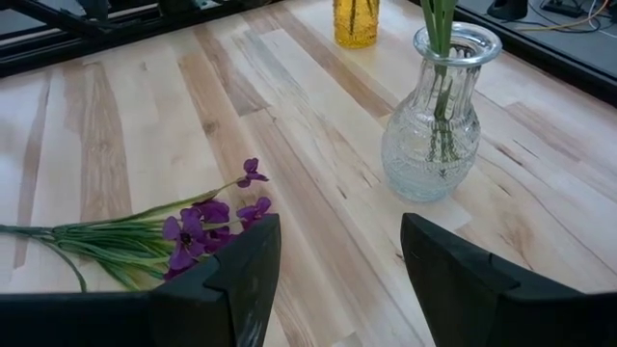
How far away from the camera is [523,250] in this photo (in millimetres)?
238

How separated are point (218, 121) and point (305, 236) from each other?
0.19 metres

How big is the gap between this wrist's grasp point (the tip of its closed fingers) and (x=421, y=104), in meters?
0.14

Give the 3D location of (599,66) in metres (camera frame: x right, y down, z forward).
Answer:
(0.323, -0.122, 0.349)

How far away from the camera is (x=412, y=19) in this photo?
1.618ft

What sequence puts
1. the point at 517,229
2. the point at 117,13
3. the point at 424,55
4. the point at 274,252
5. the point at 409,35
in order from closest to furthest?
the point at 274,252
the point at 424,55
the point at 517,229
the point at 409,35
the point at 117,13

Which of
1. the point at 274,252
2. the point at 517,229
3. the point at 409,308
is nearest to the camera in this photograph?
the point at 274,252

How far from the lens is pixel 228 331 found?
6.1cm

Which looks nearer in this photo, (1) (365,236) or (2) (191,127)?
(1) (365,236)

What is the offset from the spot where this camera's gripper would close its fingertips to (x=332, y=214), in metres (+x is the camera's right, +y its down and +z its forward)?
(0.007, 0.016, 0.163)

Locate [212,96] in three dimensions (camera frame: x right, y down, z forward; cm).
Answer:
(-12.8, -10.0, 39.9)

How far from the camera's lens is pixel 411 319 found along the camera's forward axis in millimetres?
212

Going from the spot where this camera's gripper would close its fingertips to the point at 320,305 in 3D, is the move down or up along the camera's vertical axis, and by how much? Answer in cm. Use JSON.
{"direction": "down", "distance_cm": 7.5}

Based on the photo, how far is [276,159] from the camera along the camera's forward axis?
31.9 cm

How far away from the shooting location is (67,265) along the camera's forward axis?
0.847 ft

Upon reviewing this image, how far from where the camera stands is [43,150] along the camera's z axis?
1.167ft

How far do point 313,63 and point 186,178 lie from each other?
0.24 meters

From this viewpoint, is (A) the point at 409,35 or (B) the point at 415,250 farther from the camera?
(A) the point at 409,35

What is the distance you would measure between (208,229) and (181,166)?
0.326 ft

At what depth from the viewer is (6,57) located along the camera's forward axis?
0.47 meters

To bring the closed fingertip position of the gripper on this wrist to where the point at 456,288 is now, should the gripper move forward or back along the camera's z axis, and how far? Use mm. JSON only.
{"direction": "back", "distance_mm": 37}

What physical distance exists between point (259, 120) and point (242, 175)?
8.2 centimetres

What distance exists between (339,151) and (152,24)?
0.42 meters

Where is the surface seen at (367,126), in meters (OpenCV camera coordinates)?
(0.060, -0.053, 0.341)

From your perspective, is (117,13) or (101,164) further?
(117,13)

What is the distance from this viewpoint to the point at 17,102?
0.42 meters

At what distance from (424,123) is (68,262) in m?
0.31
